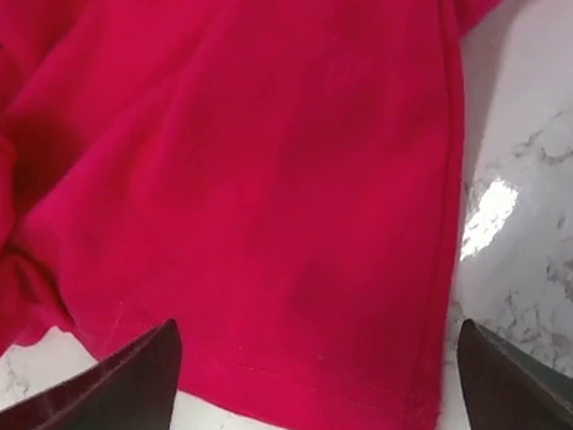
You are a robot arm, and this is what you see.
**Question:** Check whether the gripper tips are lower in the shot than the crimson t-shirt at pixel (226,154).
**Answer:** yes

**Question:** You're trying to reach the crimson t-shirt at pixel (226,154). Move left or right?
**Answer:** left

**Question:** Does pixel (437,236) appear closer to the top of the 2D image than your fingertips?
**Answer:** yes

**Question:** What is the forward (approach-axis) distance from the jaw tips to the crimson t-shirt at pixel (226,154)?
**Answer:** 5.1 centimeters

